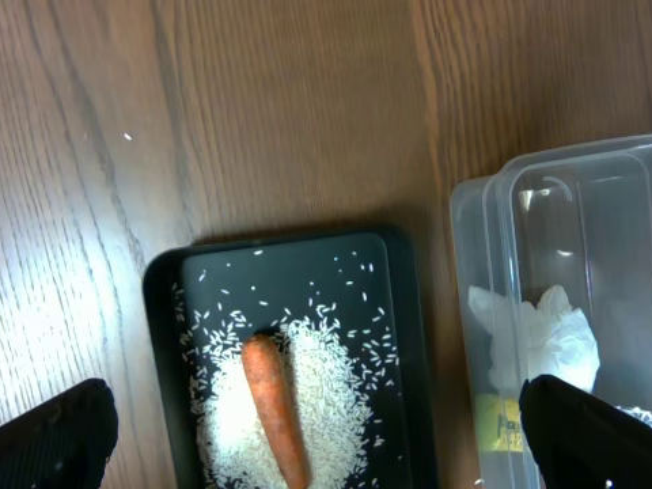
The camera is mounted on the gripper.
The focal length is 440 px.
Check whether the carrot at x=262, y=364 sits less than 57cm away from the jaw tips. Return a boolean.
True
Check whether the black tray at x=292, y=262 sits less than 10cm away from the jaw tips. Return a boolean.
False
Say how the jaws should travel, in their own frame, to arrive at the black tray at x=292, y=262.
1.7cm left, 8.9cm down, 22.7cm forward
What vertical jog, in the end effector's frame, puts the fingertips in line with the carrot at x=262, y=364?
14.5cm down
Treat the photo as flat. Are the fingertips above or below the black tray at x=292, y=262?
Below
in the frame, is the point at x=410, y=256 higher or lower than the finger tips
Higher
